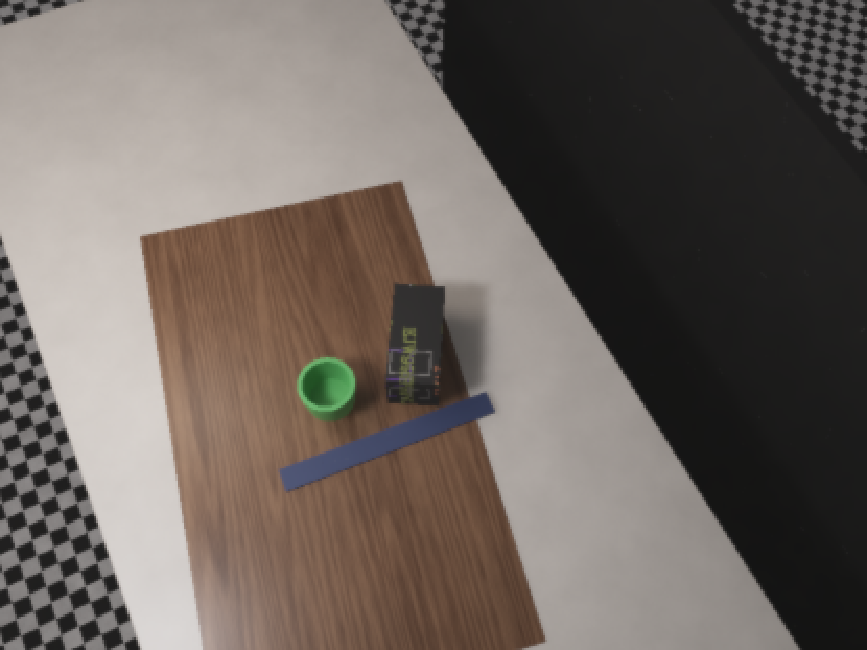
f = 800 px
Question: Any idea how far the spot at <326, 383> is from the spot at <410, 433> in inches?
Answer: 4.3 inches

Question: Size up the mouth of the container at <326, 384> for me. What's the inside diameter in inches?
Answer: 2.0 inches

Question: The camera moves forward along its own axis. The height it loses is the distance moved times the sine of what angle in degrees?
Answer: 64 degrees

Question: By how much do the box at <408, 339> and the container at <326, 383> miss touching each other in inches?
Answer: 1.3 inches

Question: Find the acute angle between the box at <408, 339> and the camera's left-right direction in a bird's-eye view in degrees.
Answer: 87 degrees

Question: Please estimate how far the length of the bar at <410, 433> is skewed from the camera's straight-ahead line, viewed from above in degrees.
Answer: 67 degrees

